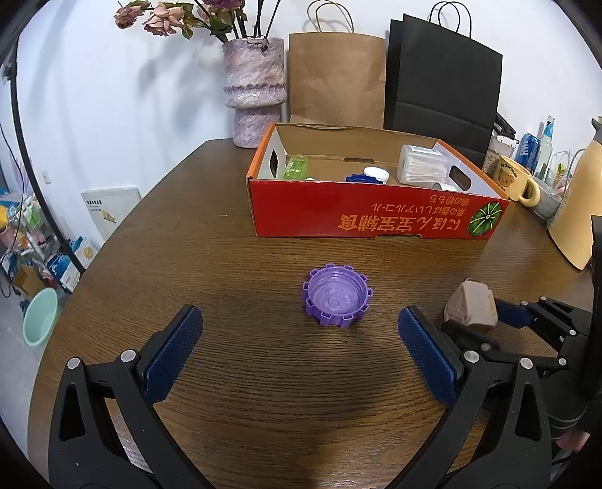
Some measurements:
To centre the white container at (421,166) by trimming the frame, which side should I trim, left or right?

Left.

A curtain is raised over the photo from its bottom edge. Which of the purple ridged cap at (336,295) or the vase at (254,90) gets covered first?

The purple ridged cap.

When a scanner sweeps this picture from top to bottom, does it reach the vase at (254,90) later than the purple ridged cap at (336,295)?

No.

